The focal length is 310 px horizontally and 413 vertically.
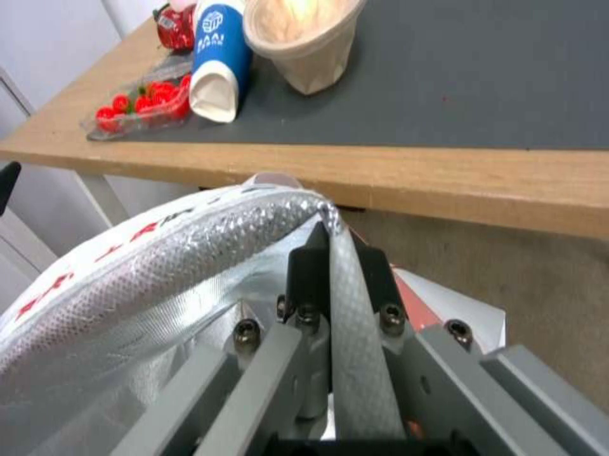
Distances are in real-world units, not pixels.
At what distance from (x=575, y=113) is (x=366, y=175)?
0.141 meters

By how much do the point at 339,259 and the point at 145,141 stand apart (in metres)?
0.401

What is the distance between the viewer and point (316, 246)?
12.0 cm

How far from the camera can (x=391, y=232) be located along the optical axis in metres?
1.155

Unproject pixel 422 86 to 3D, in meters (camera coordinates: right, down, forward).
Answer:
(0.107, -0.099, 0.283)

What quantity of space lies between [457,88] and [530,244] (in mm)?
918

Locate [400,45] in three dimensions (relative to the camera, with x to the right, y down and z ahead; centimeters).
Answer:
(10.5, -15.4, 34.0)

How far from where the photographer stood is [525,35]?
0.276 m

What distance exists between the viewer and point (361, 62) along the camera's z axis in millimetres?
346

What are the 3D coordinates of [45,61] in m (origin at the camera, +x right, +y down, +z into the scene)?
(-0.859, -0.418, 1.004)

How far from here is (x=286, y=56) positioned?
275mm

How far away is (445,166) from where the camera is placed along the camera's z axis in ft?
0.716

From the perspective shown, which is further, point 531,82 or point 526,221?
point 531,82

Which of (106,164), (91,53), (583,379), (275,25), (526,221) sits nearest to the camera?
(526,221)

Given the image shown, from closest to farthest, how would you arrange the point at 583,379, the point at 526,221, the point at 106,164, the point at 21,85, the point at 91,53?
the point at 526,221 < the point at 106,164 < the point at 583,379 < the point at 21,85 < the point at 91,53

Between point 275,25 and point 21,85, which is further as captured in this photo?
point 21,85

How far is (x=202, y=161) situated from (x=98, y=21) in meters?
1.163

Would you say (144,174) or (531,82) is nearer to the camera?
(531,82)

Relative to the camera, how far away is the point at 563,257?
0.913 m

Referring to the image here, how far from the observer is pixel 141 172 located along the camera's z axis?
39.5cm

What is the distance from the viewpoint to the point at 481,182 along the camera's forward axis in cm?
20.0

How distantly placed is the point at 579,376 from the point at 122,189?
5.059 ft

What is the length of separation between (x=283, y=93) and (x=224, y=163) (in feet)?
0.330
